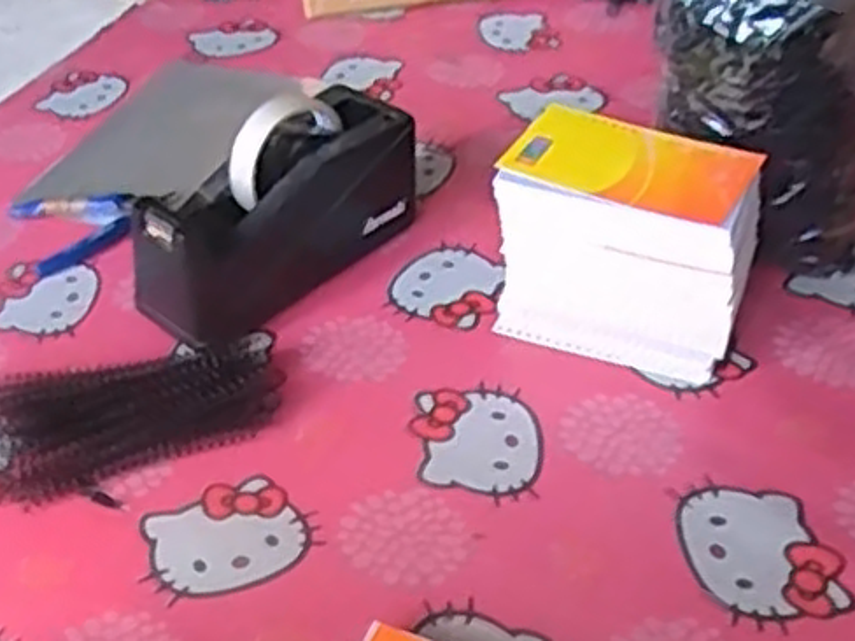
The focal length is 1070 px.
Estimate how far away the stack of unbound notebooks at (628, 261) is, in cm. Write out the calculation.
Opposite edges: (491, 185), (755, 252)
Actual size ~ 16.2 cm
Apparent size = sqrt((755 - 491)**2 + (252 - 185)**2) = 272 px
Depth = focal length * actual size / apparent size = 1070 * 16.2 / 272 = 63.7 cm
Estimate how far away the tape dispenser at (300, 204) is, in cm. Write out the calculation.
Opposite edges: (134, 304), (414, 134)
Actual size ~ 21.3 cm
Apparent size = sqrt((414 - 134)**2 + (304 - 134)**2) = 328 px
Depth = focal length * actual size / apparent size = 1070 * 21.3 / 328 = 69.5 cm
